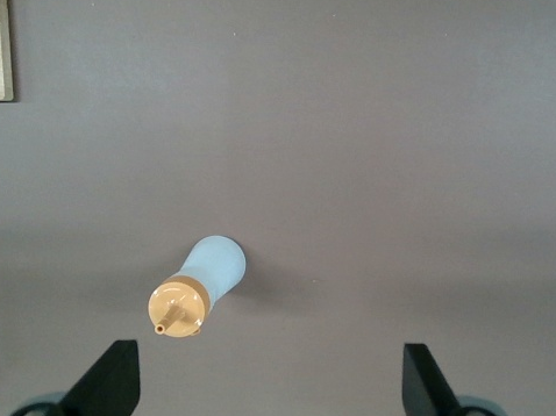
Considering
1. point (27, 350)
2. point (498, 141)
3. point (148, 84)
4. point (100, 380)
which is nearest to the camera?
point (100, 380)

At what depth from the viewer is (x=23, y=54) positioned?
557 millimetres

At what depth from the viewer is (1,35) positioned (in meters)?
0.54

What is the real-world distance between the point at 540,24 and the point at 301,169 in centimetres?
31.8

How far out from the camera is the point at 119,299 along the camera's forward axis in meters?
0.59

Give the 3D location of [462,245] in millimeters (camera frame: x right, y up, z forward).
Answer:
(223, -46, 533)

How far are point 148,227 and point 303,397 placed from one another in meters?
0.29

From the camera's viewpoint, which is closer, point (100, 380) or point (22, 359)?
point (100, 380)

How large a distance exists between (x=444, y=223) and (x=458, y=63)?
18.9cm

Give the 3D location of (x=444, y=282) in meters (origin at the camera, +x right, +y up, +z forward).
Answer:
(0.204, -0.092, 0.543)

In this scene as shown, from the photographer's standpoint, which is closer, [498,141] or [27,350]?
[498,141]

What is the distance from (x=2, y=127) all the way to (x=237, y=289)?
0.36 m

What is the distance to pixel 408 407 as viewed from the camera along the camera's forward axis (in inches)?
5.55

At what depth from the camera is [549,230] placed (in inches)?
20.40

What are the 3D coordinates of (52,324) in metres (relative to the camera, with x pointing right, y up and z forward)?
(-0.295, -0.153, 0.612)

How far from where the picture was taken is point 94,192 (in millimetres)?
576

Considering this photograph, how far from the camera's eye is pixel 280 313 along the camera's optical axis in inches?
22.57

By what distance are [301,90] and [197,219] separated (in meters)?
0.20

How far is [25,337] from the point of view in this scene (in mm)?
619

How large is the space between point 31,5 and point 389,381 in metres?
0.64

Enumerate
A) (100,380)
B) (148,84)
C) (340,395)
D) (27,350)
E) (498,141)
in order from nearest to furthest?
(100,380) → (498,141) → (148,84) → (340,395) → (27,350)

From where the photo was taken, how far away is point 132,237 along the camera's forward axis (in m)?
0.58

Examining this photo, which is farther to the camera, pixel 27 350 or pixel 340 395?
pixel 27 350
